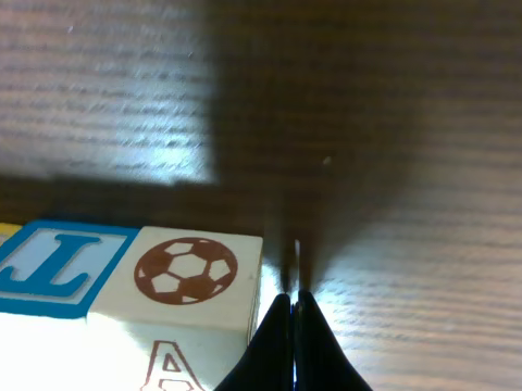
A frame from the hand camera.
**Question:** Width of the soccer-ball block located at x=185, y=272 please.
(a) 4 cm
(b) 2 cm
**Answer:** b

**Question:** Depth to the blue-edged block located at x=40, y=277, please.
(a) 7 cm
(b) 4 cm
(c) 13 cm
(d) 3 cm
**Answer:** a

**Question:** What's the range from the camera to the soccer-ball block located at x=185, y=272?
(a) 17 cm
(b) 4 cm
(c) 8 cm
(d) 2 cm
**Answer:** c

